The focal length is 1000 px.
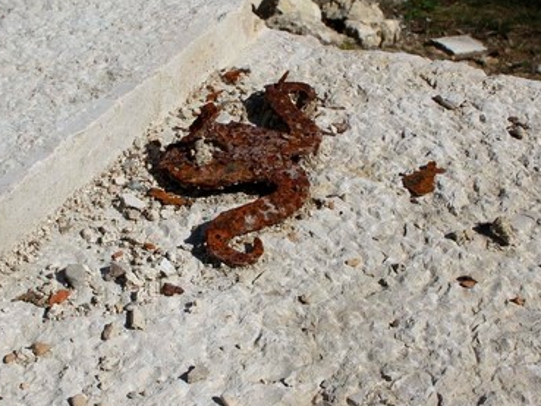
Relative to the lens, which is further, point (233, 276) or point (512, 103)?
point (512, 103)

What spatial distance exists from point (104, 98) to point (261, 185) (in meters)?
0.51

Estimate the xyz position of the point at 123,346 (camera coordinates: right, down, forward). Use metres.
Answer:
(-0.32, 0.31, 2.19)

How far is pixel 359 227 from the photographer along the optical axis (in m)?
2.62

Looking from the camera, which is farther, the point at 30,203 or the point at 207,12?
the point at 207,12

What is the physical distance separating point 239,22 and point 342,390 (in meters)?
1.67

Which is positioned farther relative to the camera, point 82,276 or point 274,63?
point 274,63

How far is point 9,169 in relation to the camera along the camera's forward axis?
2477mm

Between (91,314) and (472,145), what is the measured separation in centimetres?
131

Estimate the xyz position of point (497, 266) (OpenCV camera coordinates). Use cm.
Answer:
(56, 15, 251)

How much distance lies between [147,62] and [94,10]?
1.55 ft

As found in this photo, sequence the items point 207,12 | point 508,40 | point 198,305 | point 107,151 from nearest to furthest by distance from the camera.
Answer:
point 198,305 → point 107,151 → point 207,12 → point 508,40

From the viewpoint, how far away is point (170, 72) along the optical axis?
9.88 feet

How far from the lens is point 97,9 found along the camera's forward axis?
3.35 meters

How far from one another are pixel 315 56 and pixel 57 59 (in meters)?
0.93

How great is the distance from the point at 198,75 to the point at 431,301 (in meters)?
1.20

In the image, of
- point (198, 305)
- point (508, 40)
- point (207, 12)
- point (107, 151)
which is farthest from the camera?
point (508, 40)

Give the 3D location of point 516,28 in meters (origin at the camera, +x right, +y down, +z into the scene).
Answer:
(1.72, -1.22, 7.03)

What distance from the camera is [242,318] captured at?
2.29 meters

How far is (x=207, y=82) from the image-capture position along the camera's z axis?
10.6ft

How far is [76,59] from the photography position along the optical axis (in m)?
3.01

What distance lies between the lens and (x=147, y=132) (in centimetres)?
293

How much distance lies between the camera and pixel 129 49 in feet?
10.1
